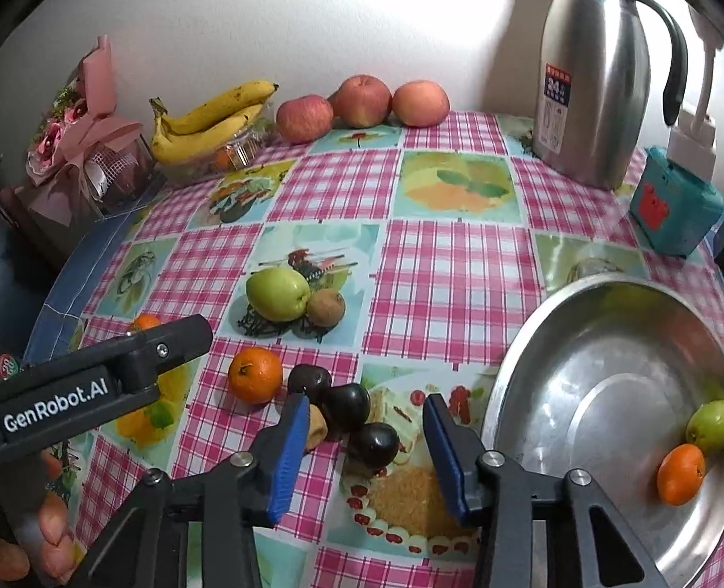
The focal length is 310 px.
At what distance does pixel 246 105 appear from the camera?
362 millimetres

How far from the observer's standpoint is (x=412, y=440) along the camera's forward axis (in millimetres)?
159

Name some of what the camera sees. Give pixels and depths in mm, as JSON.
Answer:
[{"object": "checked tablecloth", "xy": [444, 279], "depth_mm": 216}, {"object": "steel bowl", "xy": [588, 359], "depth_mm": 158}]

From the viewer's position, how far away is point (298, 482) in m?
0.155

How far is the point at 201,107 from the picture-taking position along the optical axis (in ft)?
1.140

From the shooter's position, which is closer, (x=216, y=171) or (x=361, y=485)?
(x=361, y=485)

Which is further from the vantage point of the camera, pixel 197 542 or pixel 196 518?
pixel 197 542

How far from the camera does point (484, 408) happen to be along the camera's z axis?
160mm

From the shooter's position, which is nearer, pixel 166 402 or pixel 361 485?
pixel 361 485

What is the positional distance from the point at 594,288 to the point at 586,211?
0.126 metres

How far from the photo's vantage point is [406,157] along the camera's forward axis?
0.311 metres

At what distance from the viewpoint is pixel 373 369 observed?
18.8 centimetres

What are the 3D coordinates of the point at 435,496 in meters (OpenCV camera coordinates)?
(0.041, 0.110, 0.137)

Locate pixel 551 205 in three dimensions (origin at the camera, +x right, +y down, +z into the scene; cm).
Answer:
(17.7, -8.7, 23.9)

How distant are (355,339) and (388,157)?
0.218m

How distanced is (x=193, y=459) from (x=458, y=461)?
0.192 meters

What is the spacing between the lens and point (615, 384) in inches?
5.70

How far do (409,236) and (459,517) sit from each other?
8.39 inches
